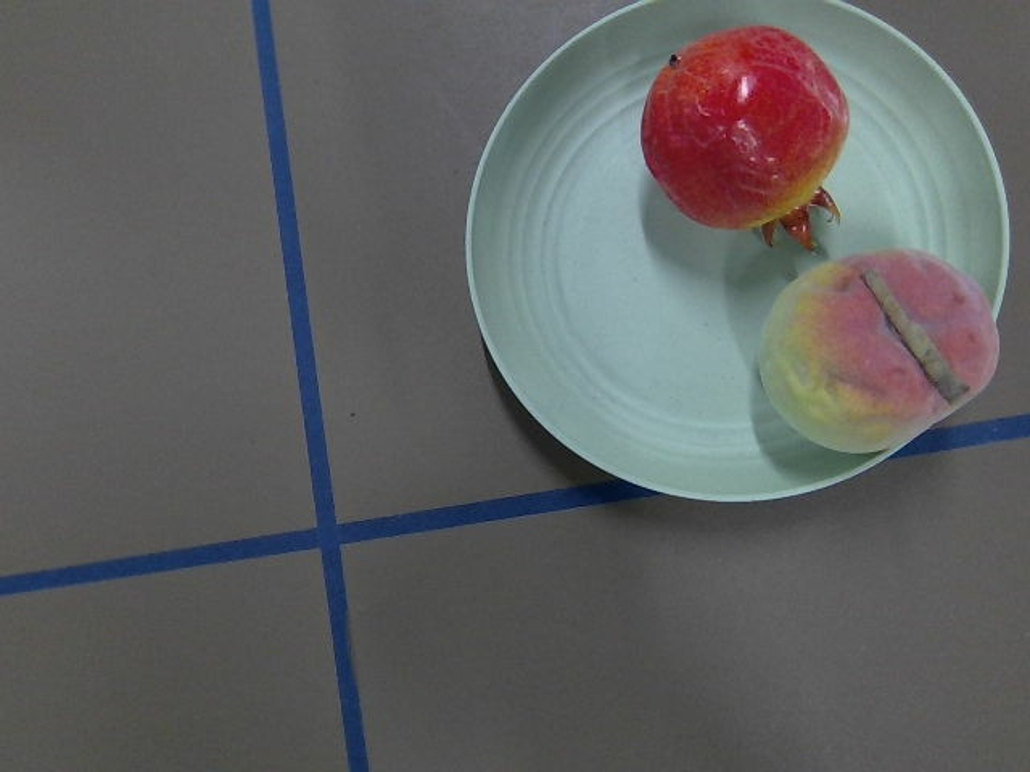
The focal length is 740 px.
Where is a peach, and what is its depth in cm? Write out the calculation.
Pixel: (881, 338)
Endpoints: (823, 264), (929, 425)
Size in pixels = √((929 − 823)² + (425 − 264)²) = 193 px
Physical size ≈ 7.2 cm
Depth = focal length × physical size ÷ size in pixels = 740 × 7.2 ÷ 193 = 27.6 cm
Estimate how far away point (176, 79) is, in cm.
39.7
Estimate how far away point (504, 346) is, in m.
0.336
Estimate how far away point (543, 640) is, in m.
0.352
